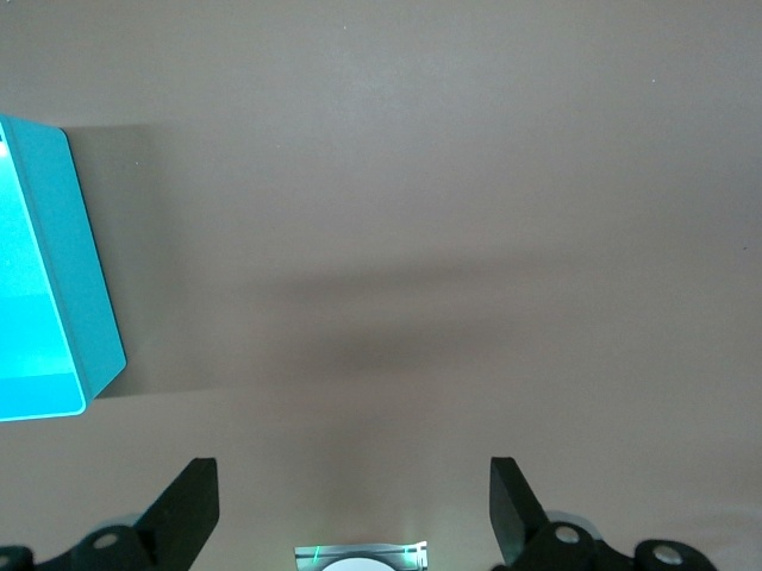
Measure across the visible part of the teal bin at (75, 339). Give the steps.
Real size ≈ 31.7 cm
Edge pixels: (63, 133), (63, 415)
Size in the image = 415 - 133 = 282 px
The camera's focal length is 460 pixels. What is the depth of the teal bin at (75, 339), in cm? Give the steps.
Distance = focal length × real size / size in the image = 460 × 31.7 / 282 = 51.7 cm
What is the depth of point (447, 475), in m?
0.647
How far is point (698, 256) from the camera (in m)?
0.558
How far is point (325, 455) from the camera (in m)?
0.639
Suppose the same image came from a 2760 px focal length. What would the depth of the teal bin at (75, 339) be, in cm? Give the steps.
Distance = focal length × real size / size in the image = 2760 × 31.7 / 282 = 310.3 cm
